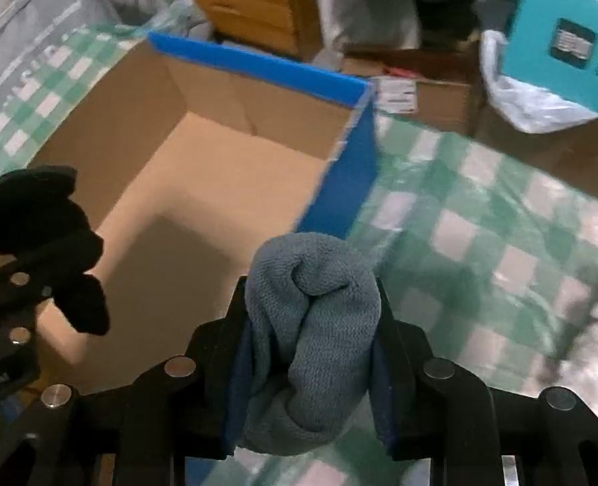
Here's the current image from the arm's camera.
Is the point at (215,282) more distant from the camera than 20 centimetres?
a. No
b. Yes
b. Yes
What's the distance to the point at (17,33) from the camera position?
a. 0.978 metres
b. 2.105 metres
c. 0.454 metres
c. 0.454 metres
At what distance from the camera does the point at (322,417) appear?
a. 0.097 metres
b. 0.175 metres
a. 0.097 metres
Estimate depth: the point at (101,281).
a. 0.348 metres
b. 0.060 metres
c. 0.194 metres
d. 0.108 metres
a. 0.348 metres
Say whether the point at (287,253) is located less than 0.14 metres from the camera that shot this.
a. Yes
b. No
a. Yes
